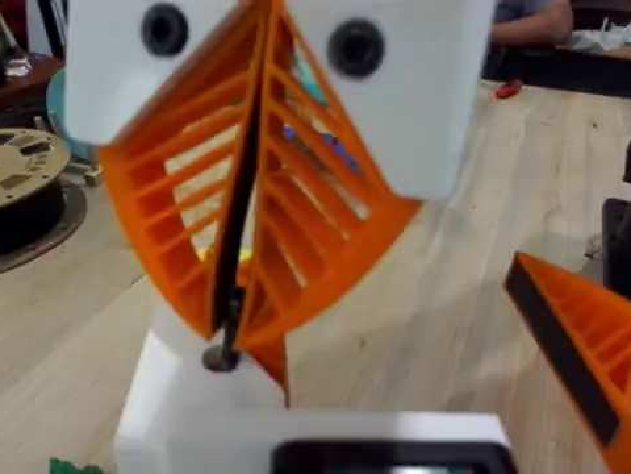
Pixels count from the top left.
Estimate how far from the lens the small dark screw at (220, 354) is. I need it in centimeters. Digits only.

16

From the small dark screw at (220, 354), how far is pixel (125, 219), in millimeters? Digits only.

56

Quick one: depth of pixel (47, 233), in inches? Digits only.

19

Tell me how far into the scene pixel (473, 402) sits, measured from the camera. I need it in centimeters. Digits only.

34

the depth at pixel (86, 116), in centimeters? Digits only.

13

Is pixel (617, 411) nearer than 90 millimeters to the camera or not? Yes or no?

no

